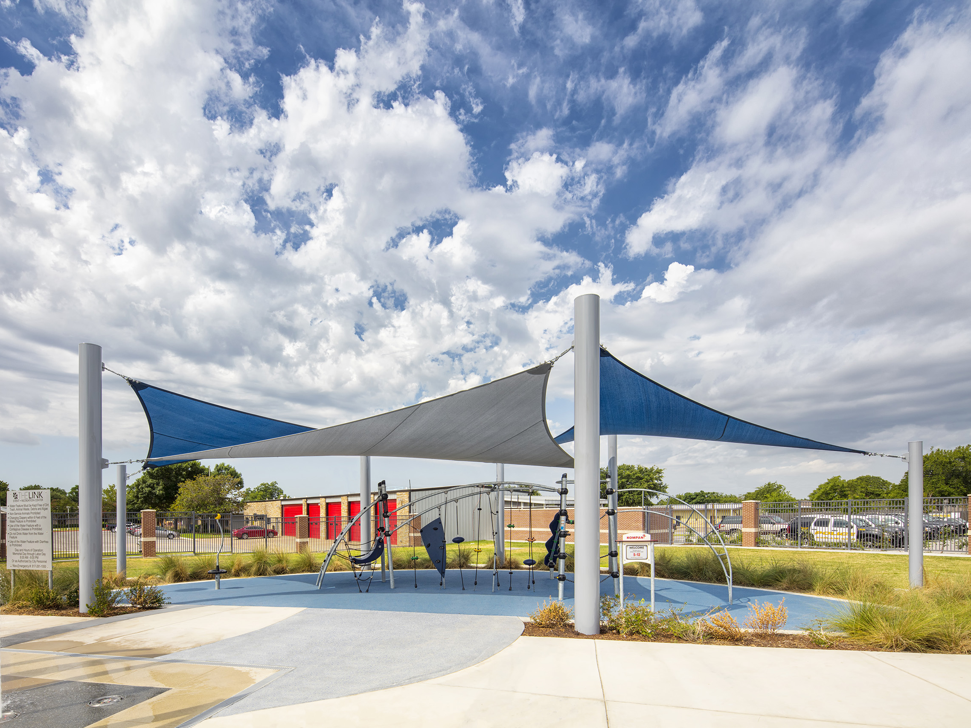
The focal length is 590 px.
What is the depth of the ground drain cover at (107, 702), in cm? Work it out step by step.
Opposite edges: (88, 704), (123, 697)
Physical span ≈ 26.1 cm
Apparent span = sqrt((123 - 88)^2 + (704 - 697)^2) = 36 px
Depth = focal length * physical span / apparent span = 590 * 26.1 / 36 = 427.8 cm
